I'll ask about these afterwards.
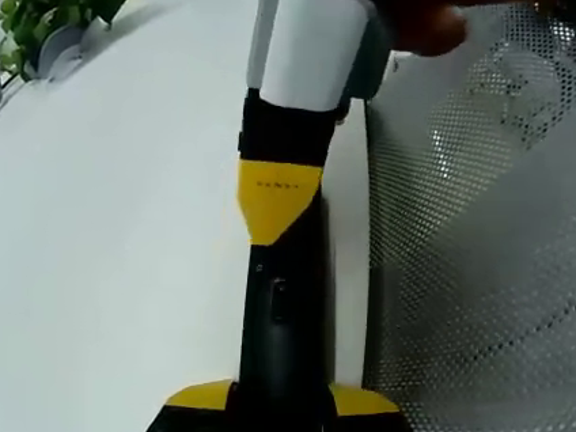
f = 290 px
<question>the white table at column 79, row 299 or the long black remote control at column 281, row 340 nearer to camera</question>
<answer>long black remote control</answer>
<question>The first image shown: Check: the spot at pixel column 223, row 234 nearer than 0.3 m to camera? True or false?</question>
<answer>true</answer>
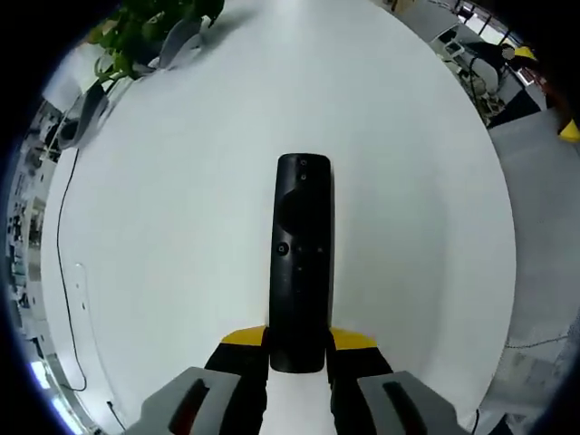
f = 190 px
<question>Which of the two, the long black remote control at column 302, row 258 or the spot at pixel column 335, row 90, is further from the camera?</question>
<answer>spot at pixel column 335, row 90</answer>
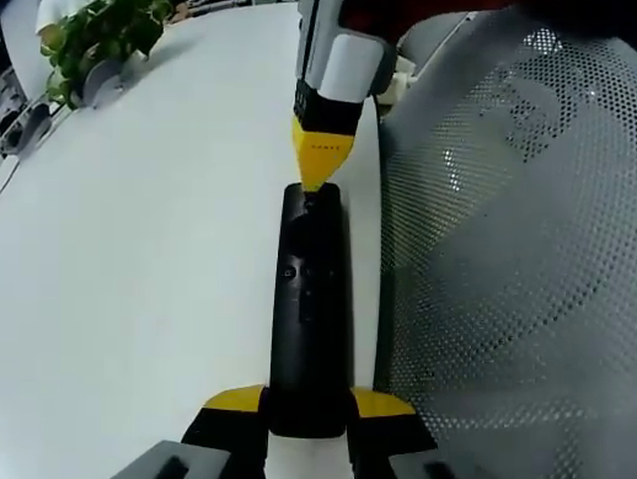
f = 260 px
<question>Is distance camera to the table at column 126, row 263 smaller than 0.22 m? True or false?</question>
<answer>true</answer>
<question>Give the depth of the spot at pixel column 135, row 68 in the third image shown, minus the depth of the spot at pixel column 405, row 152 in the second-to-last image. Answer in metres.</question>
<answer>0.259</answer>
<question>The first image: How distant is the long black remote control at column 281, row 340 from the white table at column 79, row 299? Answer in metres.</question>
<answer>0.125</answer>
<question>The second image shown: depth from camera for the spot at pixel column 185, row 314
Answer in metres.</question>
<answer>0.121</answer>
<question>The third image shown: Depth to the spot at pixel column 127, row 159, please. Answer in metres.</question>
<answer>0.209</answer>
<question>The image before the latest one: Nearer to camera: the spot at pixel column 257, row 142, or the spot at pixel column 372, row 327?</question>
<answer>spot at pixel column 372, row 327</answer>
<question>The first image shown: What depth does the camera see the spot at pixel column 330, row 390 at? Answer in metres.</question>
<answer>0.091</answer>
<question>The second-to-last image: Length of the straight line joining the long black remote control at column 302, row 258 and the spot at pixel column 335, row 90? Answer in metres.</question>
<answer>0.164</answer>
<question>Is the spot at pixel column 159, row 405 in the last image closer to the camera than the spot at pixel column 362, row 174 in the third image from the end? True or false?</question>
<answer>true</answer>
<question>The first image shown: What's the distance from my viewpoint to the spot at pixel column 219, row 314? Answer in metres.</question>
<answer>0.133</answer>
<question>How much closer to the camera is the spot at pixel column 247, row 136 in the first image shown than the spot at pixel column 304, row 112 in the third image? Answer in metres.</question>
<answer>0.029</answer>
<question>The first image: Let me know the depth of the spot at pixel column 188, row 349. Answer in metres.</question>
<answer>0.122</answer>
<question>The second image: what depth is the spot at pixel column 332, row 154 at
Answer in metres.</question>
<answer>0.136</answer>
